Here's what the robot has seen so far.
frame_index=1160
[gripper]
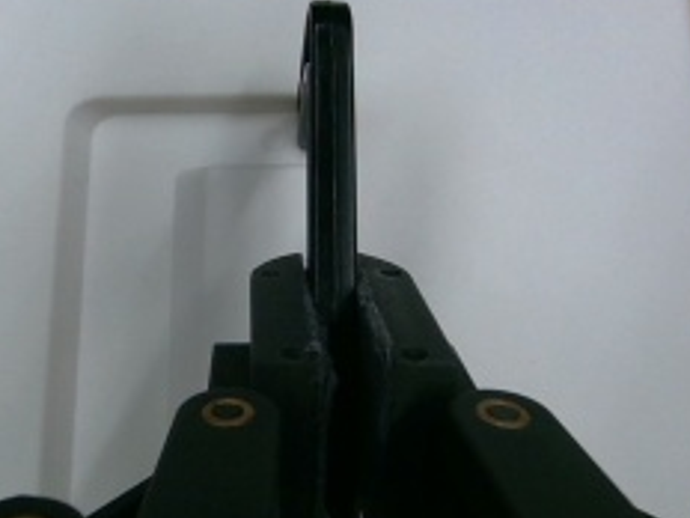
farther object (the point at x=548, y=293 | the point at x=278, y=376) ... point at x=548, y=293
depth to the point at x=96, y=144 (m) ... 0.190
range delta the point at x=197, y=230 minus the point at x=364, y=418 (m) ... 0.098
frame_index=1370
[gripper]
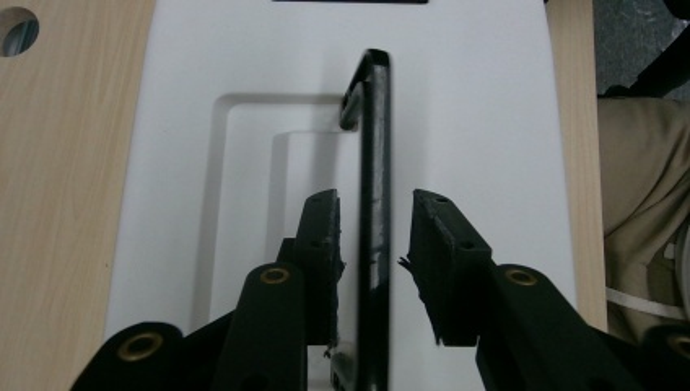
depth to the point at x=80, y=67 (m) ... 0.308
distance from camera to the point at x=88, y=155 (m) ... 0.294
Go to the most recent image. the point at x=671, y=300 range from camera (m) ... 0.350
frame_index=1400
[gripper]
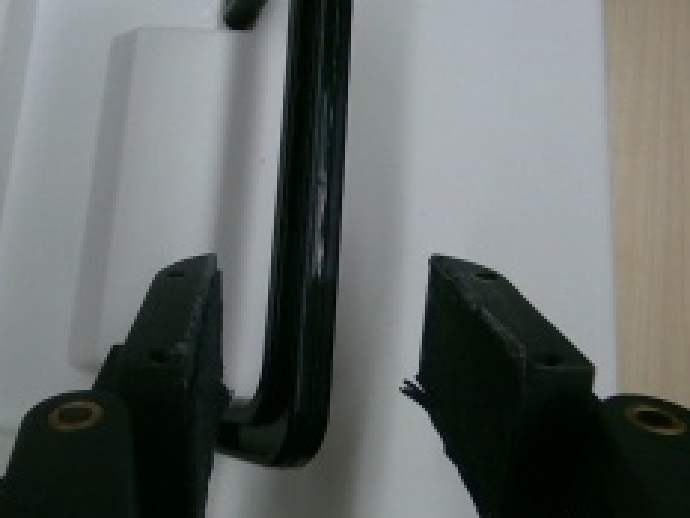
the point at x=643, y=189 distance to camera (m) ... 0.310
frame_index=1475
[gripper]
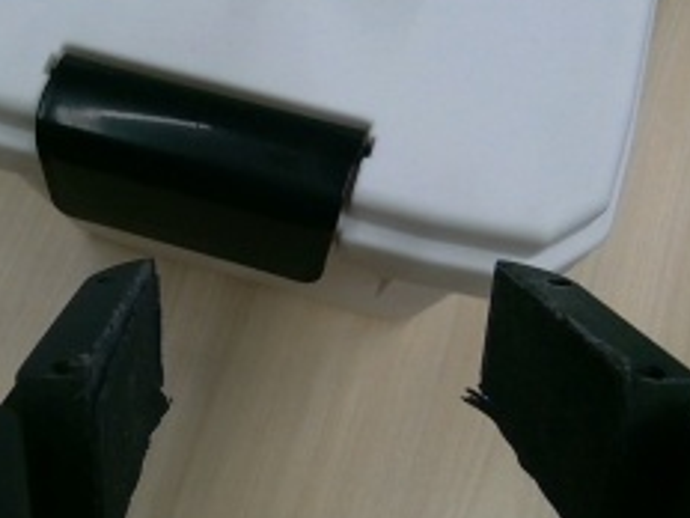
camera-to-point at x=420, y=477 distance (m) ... 0.260
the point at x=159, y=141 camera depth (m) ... 0.130
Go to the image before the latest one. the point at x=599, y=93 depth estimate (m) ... 0.168
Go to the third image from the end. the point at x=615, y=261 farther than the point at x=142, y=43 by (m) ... 0.052
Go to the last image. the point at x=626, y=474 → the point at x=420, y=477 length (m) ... 0.193
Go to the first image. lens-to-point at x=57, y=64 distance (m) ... 0.189
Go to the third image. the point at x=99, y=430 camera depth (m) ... 0.065
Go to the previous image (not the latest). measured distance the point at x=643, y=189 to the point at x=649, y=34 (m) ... 0.078
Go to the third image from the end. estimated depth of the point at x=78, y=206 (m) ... 0.287
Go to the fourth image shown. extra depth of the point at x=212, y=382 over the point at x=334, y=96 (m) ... 0.123
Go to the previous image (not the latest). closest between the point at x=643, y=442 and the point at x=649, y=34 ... point at x=643, y=442
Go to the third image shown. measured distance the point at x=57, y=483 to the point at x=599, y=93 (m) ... 0.154
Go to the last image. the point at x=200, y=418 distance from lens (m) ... 0.256
